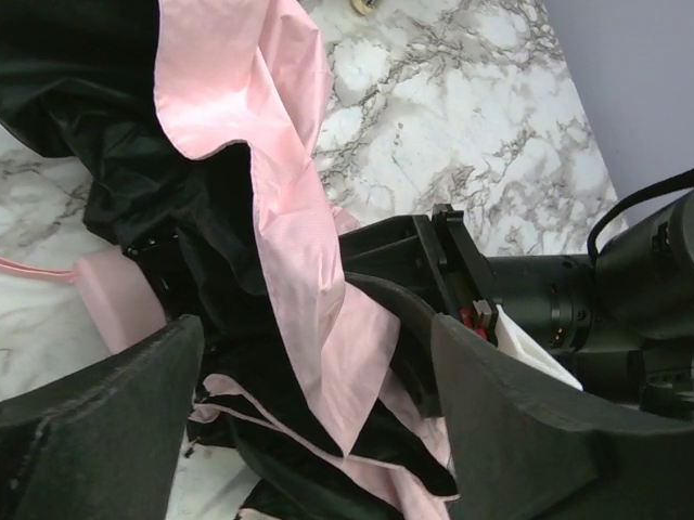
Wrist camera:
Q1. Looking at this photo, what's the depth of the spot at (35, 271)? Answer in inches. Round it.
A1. 9

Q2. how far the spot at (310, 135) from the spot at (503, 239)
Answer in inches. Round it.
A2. 13

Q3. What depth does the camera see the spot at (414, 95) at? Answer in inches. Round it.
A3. 17

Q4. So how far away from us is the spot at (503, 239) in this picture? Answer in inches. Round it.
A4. 19

